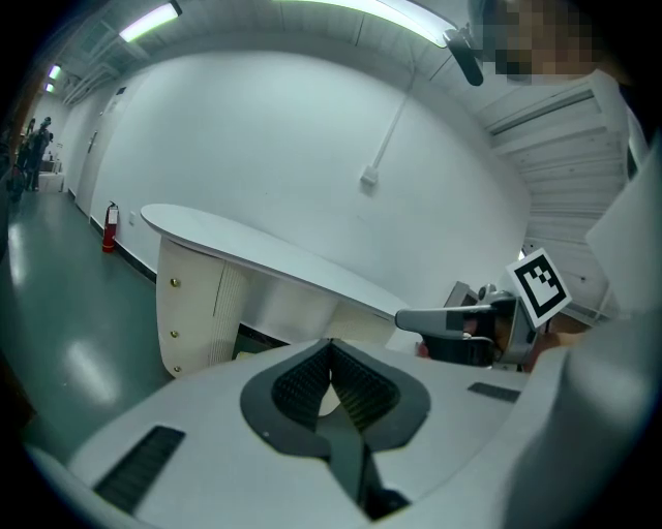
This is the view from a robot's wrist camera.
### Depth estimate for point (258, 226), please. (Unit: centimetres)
The distance from the camera to point (258, 226) is 88.8 centimetres.

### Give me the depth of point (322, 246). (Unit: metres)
In this image, the depth of point (322, 246) is roughly 0.935 metres.

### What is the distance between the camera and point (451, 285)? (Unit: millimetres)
Seen from the camera, point (451, 285) lies at a depth of 1054 millimetres.

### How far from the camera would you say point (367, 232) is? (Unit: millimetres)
Measured from the camera, point (367, 232) is 936 millimetres away.

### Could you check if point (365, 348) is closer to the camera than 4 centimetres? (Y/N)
N

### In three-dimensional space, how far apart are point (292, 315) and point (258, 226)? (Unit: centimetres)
A straight line from point (292, 315) to point (258, 226) would be 61.4 centimetres long.

